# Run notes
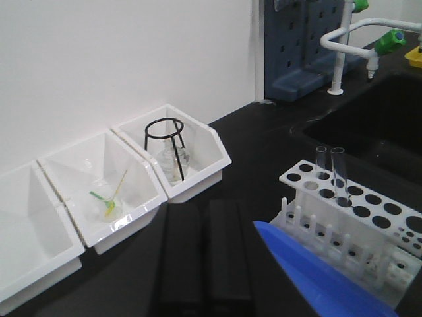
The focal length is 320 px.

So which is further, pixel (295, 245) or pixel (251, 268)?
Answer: pixel (295, 245)
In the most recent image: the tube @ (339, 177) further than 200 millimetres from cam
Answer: yes
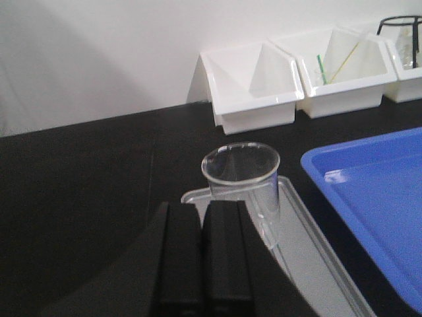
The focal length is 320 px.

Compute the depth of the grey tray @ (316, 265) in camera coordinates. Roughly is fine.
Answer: 312 millimetres
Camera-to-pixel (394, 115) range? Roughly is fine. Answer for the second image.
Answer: 566 millimetres
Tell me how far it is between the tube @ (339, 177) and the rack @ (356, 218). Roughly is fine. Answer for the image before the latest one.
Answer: 63 millimetres
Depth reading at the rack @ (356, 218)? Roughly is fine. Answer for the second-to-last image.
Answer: 466 millimetres
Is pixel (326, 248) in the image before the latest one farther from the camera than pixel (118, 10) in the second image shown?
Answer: no
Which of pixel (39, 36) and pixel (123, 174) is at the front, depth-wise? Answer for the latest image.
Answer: pixel (123, 174)
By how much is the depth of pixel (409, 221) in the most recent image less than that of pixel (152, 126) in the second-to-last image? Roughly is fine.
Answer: 402 millimetres
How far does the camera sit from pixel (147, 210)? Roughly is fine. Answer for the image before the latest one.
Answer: 588 millimetres
